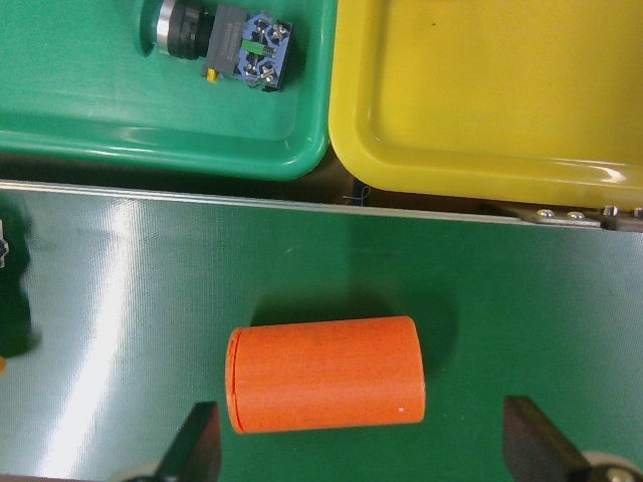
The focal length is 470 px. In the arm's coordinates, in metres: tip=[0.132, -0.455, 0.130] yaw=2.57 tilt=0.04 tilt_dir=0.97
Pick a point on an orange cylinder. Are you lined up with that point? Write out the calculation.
Orange cylinder: pixel (325, 373)
Going straight down, the gripper lands at: (353, 373)
Gap right in the image ≈ -0.011 m
Gap up in the image ≈ 0.000 m
Image right, in the arm's axes = (cos(yaw), sin(yaw)) = (cos(2.57), sin(2.57)) = (-0.841, 0.541)
Image up, in the arm's axes = (-sin(yaw), cos(yaw)) = (-0.541, -0.841)
Move = gap right × image right + gap up × image up = -0.011 × (-0.841, 0.541) + 0.000 × (-0.541, -0.841) = (0.009, -0.006) m
Target = tip + move = (0.132, -0.455) + (0.009, -0.006) = (0.141, -0.461) m
Length of the move = √(0.009² + (-0.006)²) = 0.011 m
Lined up (within 0.02 m)? 0.011 < 0.02, so yes
